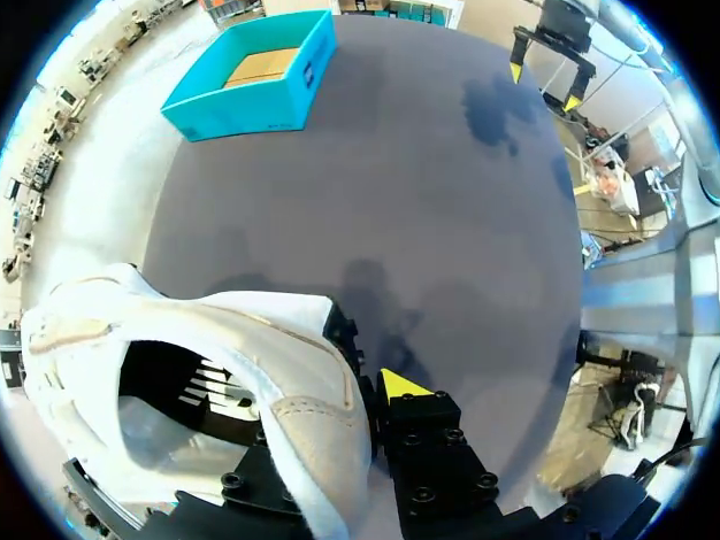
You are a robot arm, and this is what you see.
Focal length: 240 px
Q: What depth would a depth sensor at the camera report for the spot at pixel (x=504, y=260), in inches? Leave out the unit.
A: 15.0
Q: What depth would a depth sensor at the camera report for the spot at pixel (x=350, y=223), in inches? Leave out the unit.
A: 15.3
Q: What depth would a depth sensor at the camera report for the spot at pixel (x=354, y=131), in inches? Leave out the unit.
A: 16.4
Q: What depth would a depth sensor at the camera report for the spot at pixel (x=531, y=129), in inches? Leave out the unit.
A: 16.8
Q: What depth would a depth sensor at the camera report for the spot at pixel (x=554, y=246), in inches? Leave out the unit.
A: 15.2
